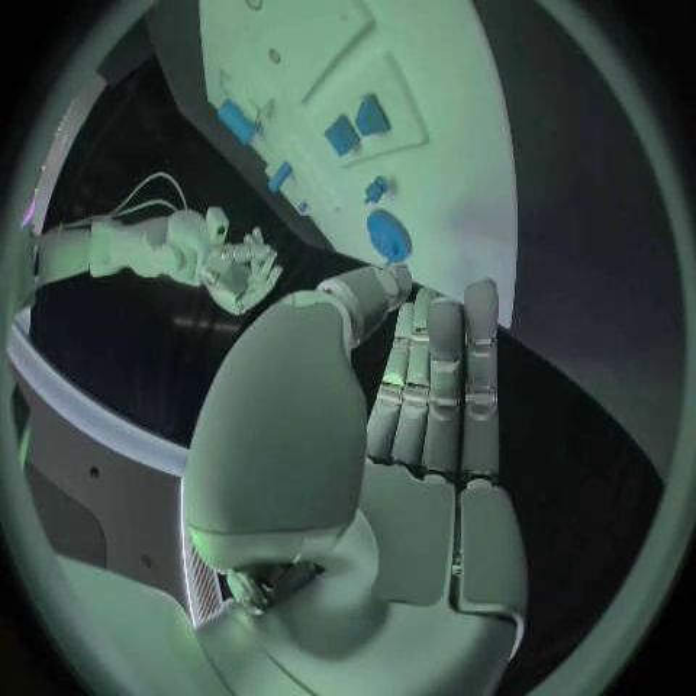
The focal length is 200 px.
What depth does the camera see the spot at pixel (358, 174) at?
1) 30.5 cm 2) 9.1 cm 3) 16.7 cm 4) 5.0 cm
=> 3
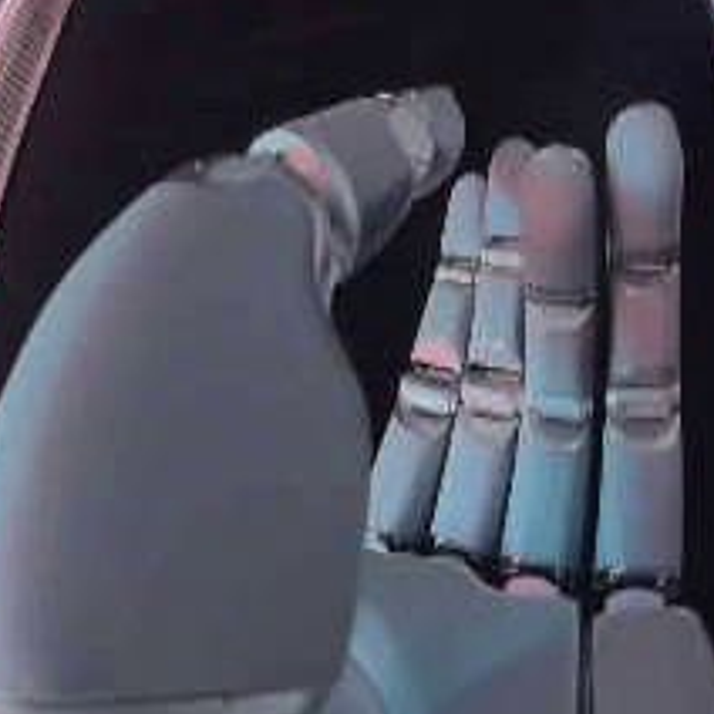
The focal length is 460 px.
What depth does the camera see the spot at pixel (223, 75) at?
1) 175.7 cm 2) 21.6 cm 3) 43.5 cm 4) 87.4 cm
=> 4
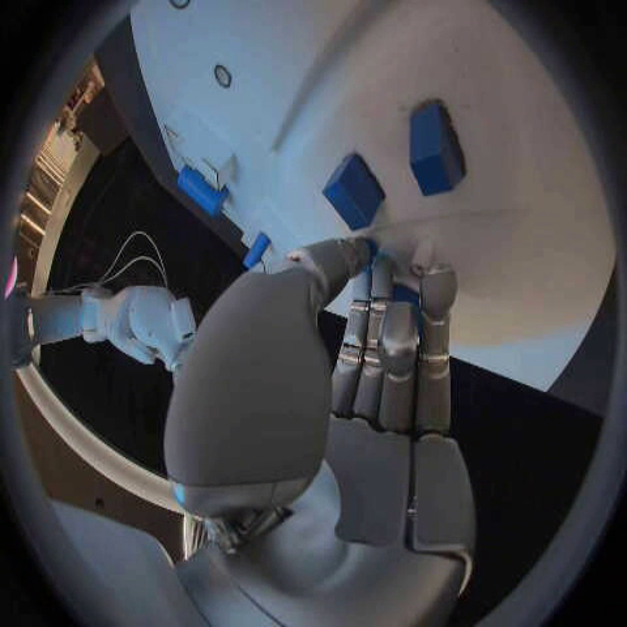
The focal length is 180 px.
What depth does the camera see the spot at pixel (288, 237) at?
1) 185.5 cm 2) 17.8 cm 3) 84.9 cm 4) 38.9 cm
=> 2
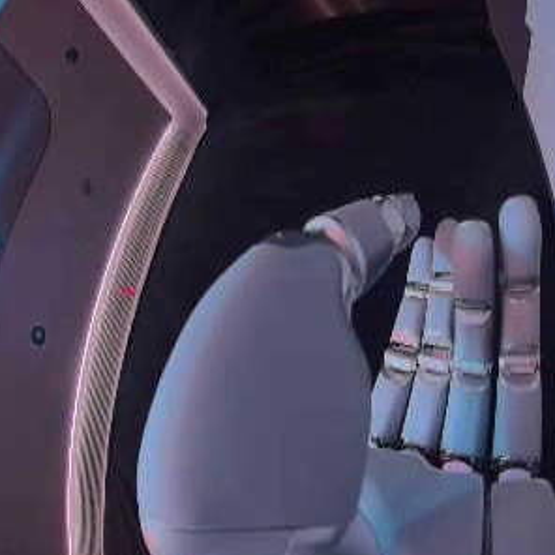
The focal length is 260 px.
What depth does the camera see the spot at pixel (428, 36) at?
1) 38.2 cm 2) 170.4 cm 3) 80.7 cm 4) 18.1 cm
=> 3
